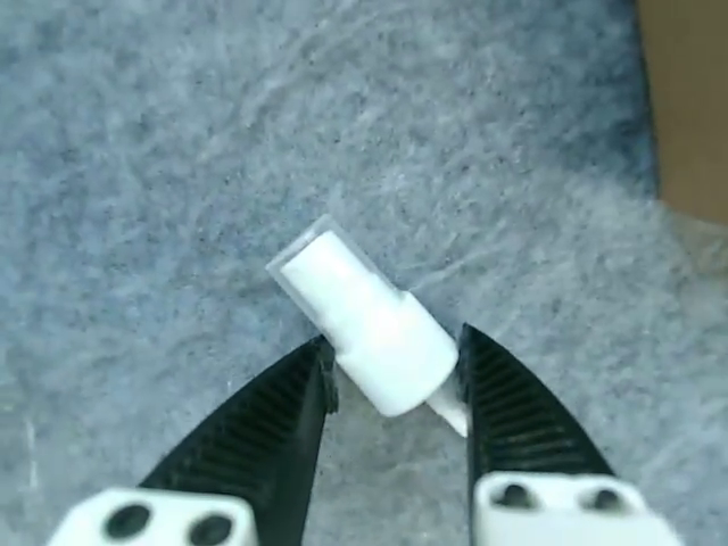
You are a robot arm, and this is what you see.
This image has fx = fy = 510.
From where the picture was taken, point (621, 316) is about 118 millimeters away.
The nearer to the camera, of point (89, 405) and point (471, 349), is point (471, 349).
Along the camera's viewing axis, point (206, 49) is 108 millimeters out.
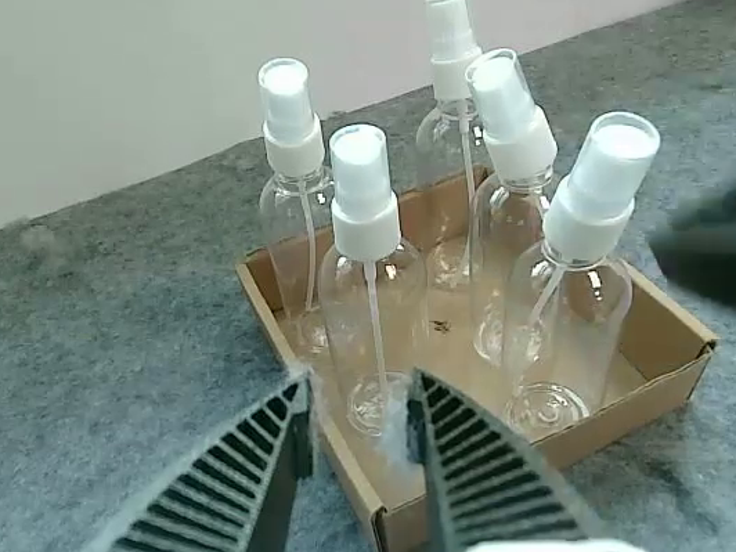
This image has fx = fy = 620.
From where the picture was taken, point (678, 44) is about 519 millimeters away.
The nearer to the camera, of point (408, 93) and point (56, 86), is point (56, 86).
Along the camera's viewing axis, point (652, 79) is 482 millimeters out.
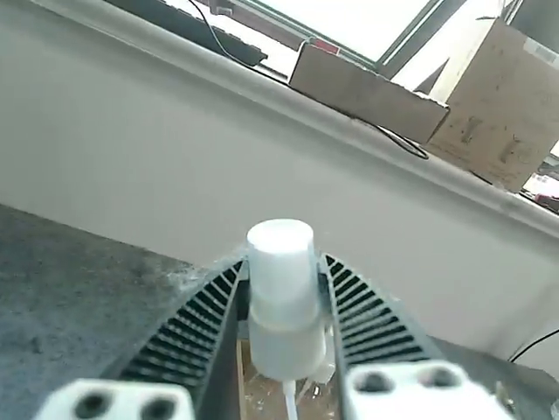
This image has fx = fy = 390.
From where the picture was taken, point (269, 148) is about 489 millimeters away.
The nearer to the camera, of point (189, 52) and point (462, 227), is point (189, 52).
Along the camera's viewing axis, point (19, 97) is 429 millimeters out.
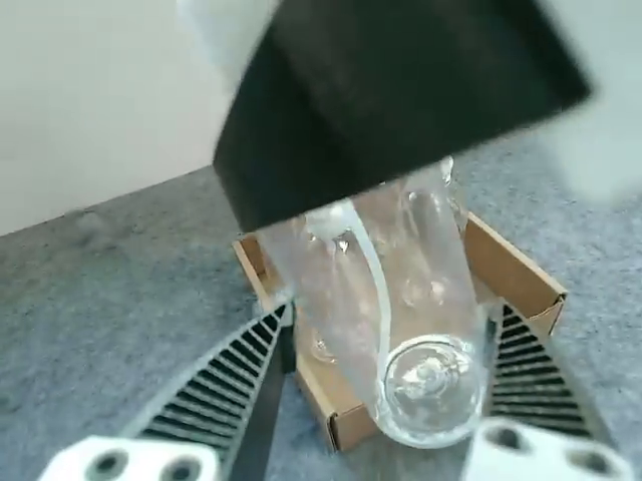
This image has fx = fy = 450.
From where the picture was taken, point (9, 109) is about 362 millimeters away.
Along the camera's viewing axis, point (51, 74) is 361 millimeters out.
